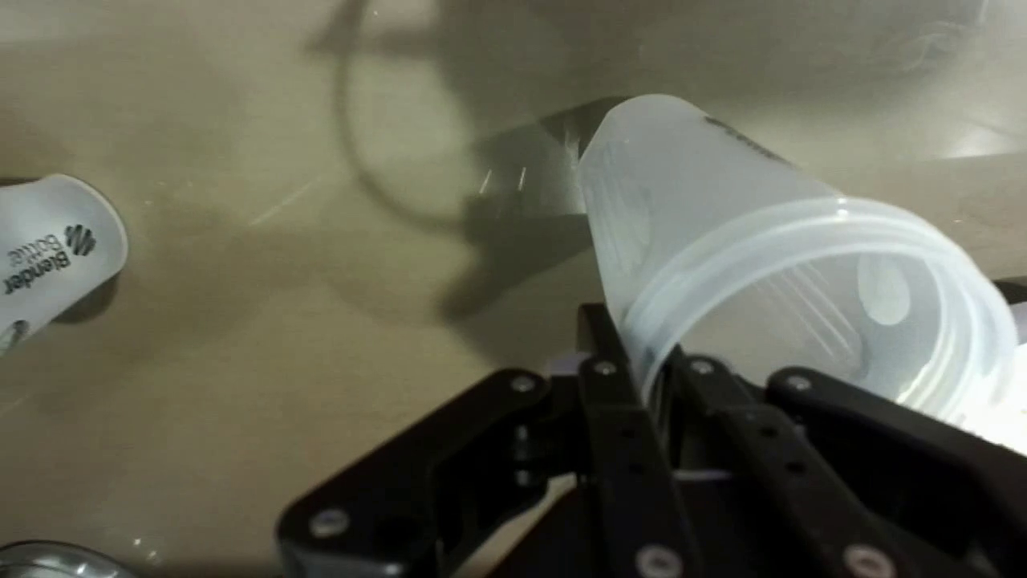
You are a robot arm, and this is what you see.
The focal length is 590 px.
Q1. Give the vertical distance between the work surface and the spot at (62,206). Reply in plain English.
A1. Its height is 3 cm.

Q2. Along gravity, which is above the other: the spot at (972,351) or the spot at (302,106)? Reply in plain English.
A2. The spot at (972,351) is higher.

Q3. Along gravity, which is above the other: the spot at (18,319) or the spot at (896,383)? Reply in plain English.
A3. It's the spot at (896,383).

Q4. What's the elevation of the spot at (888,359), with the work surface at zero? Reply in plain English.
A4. Its height is 18 cm.

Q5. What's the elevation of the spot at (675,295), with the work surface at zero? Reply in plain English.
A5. Its height is 20 cm.

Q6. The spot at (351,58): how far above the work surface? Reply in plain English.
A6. It's 0 cm up.

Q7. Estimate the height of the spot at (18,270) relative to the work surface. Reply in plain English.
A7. Its height is 8 cm.

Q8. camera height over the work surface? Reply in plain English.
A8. It's 32 cm up.

